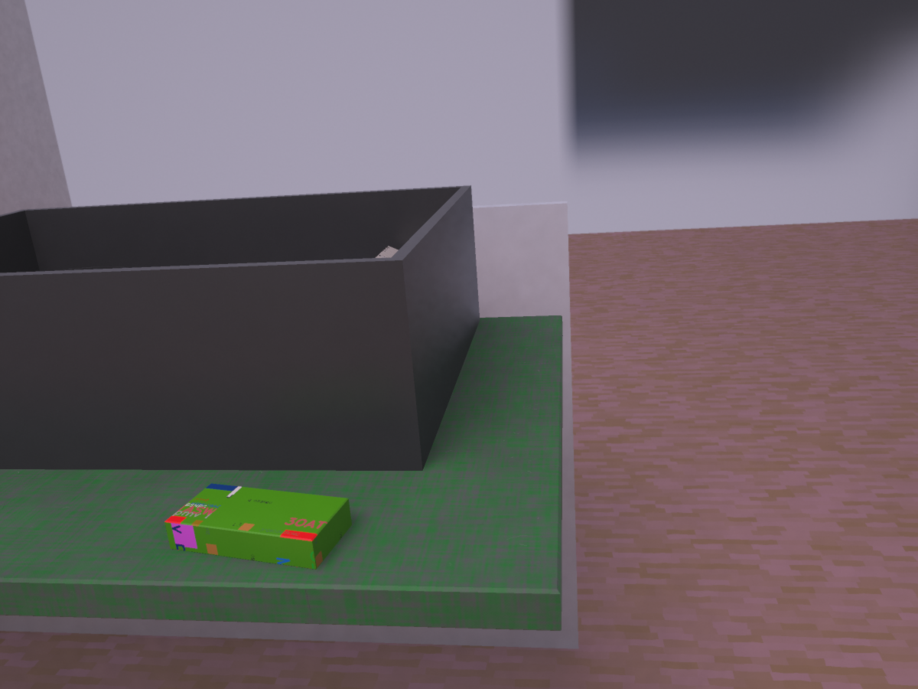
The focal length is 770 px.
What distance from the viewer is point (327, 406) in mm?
602

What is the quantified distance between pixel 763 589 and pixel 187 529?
136.2 cm

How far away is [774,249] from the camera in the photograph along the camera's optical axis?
4343mm

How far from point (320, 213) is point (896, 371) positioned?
2.30 meters

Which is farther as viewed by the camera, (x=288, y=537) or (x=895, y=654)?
(x=895, y=654)

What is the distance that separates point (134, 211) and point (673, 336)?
7.975ft

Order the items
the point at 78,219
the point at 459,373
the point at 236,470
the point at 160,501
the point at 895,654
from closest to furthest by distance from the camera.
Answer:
the point at 160,501 < the point at 236,470 < the point at 459,373 < the point at 78,219 < the point at 895,654

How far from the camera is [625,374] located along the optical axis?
270.9 centimetres

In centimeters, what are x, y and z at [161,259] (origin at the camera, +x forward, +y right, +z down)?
(100.5, -38.8, -11.1)

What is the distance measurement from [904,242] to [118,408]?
461.4cm

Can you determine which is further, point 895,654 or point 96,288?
point 895,654

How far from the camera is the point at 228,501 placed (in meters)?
0.54

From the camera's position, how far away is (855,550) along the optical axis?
1.66 metres

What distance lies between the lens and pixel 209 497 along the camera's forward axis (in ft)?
1.79

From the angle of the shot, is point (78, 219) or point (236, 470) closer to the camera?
point (236, 470)

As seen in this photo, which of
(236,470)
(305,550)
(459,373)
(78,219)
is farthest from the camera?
(78,219)

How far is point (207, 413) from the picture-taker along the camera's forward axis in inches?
24.37

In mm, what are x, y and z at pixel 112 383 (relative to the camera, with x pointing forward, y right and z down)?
(622, -280, 32)

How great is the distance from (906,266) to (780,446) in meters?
2.24

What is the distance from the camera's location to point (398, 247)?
37.61 inches

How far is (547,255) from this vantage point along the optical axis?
3.932 ft

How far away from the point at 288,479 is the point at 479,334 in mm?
372

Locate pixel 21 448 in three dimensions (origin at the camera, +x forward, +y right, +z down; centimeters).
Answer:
(65.6, -37.3, 8.9)
